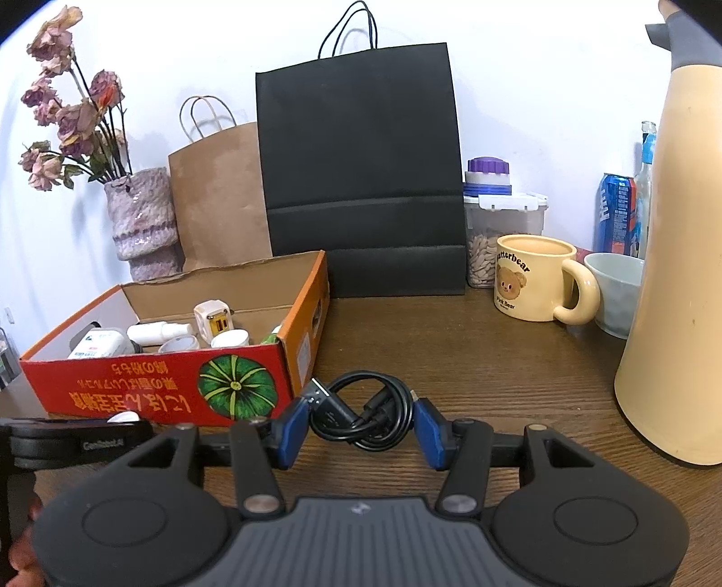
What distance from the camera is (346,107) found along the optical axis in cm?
34.2

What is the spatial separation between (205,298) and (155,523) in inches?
16.81

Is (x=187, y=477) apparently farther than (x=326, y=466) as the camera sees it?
No

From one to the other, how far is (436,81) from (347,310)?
0.981ft

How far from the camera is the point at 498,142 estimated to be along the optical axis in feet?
1.383

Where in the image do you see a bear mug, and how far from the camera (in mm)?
(537, 280), 308 mm

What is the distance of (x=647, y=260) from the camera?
16.3 cm

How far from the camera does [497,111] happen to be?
0.398 metres

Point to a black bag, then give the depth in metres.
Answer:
(361, 181), 0.379 metres

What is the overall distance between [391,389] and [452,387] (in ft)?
0.414

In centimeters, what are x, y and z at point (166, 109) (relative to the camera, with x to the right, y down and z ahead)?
(-37.4, -41.1, 45.6)

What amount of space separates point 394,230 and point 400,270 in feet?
0.169

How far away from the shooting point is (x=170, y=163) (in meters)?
0.474

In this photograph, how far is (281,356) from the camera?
20.2cm

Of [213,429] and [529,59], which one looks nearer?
[213,429]

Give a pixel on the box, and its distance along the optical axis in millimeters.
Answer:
[149, 393], 217 millimeters

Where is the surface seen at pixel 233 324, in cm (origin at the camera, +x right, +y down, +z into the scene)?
(-16.1, -0.2, 39.8)

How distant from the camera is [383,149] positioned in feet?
1.170

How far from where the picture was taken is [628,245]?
388 mm

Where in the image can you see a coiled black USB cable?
(361,413)

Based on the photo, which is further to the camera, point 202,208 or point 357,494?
point 202,208
